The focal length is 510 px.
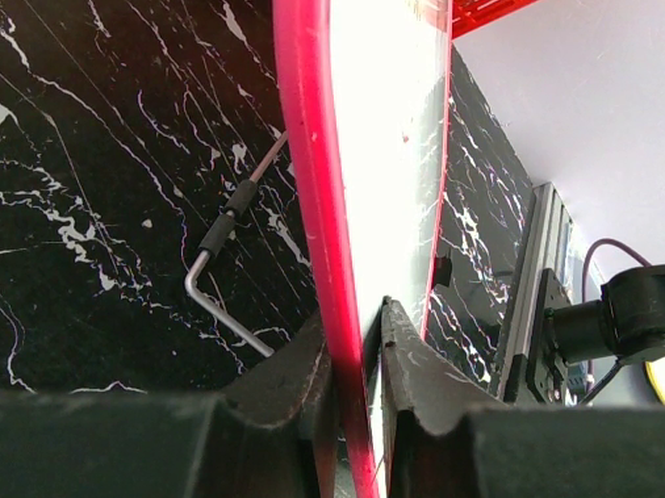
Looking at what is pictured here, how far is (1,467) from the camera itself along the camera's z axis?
0.033m

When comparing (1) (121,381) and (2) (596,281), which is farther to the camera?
(2) (596,281)

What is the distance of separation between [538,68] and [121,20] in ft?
1.912

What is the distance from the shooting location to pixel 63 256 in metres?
0.221

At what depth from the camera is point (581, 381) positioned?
1.980 ft

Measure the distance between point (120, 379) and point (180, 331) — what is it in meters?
0.036

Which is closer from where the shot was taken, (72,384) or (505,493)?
(505,493)

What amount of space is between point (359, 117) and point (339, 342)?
0.140 ft

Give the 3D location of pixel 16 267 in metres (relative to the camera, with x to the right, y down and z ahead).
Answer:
(-0.123, 0.007, 0.207)

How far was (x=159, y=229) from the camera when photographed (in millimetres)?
259

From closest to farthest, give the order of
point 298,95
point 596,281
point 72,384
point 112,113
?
point 298,95 < point 72,384 < point 112,113 < point 596,281

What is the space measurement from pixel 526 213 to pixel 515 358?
257 mm

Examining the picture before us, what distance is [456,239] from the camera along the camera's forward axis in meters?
0.492

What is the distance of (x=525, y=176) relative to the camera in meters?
0.717

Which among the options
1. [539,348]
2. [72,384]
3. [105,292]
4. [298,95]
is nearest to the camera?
[298,95]

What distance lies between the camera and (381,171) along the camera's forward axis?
12.8 cm

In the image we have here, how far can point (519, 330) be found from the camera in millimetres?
509

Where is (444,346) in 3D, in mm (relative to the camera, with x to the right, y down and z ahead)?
(92, 80, 415)

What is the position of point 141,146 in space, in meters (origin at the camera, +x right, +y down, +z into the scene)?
(-0.097, -0.052, 0.265)

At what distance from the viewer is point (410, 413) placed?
0.239 ft

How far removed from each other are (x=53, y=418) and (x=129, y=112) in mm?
260

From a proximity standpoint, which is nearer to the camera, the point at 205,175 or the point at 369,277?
the point at 369,277

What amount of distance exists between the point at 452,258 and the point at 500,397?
13.2 cm
